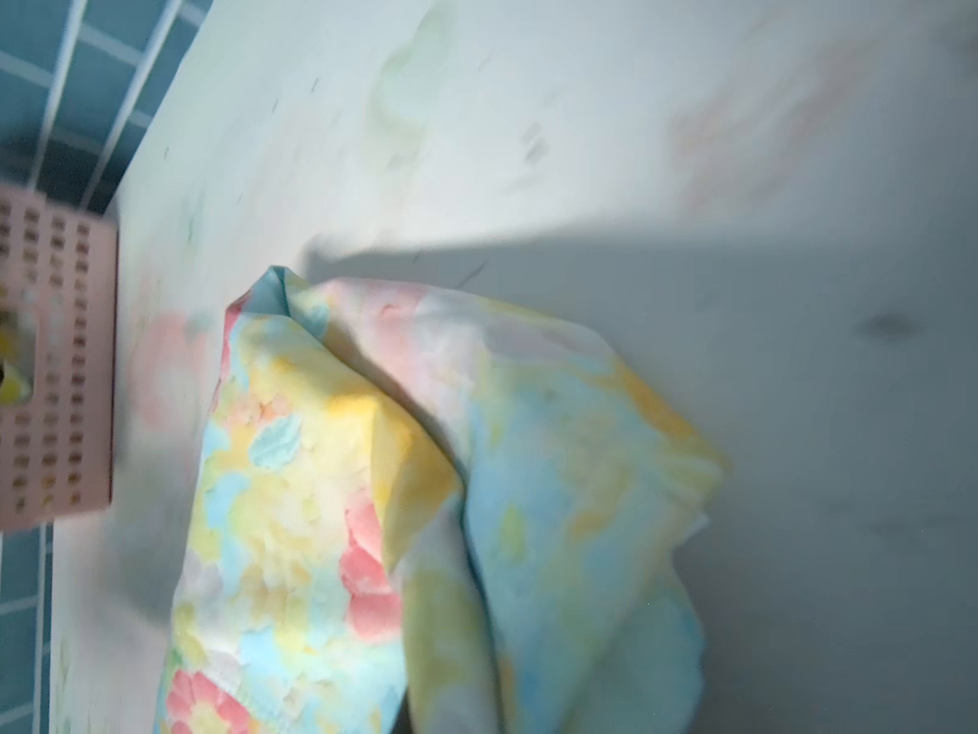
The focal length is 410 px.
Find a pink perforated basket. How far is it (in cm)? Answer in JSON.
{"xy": [36, 447], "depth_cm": 31.7}
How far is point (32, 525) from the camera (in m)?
0.31
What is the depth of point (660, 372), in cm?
8.2
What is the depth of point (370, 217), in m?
0.14
